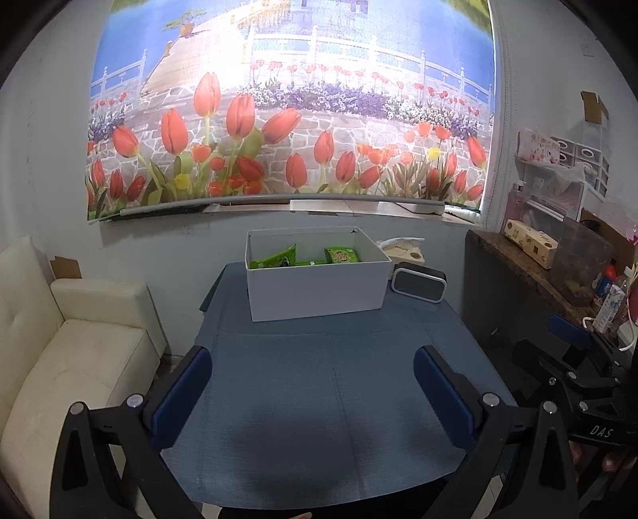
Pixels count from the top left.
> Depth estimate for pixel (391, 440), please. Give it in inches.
10.7 inches
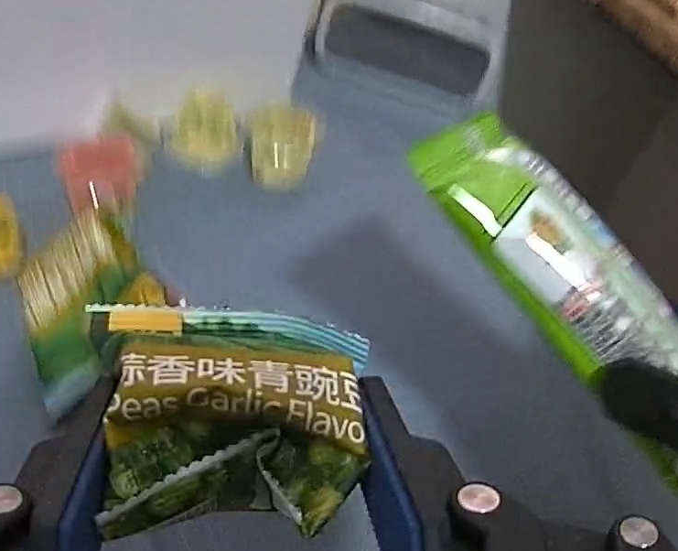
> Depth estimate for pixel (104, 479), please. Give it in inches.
3.7 inches
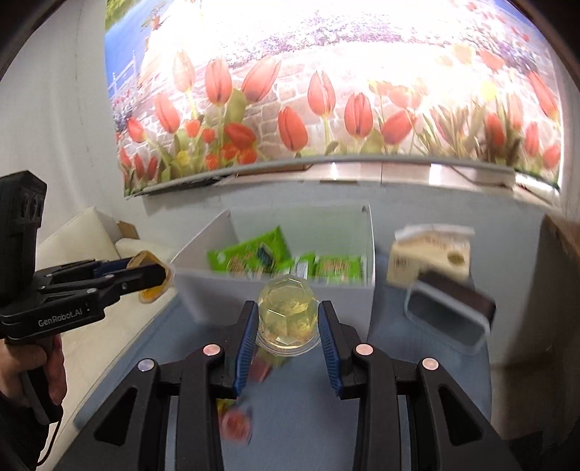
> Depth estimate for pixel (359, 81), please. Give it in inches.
12.7 inches
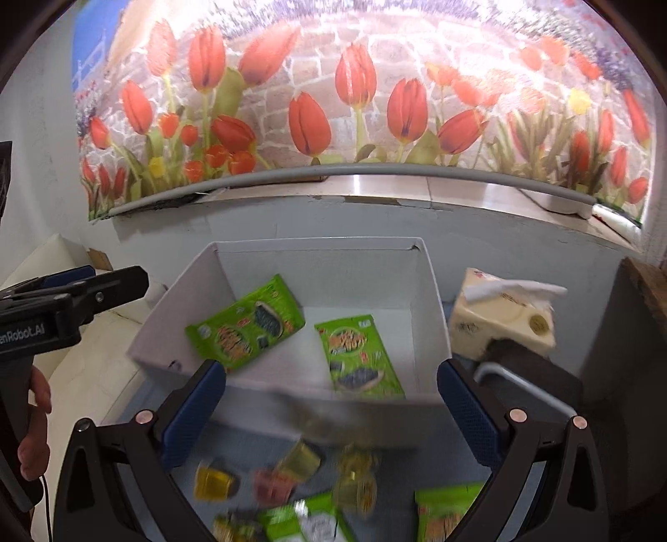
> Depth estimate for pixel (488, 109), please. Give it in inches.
9.6 inches
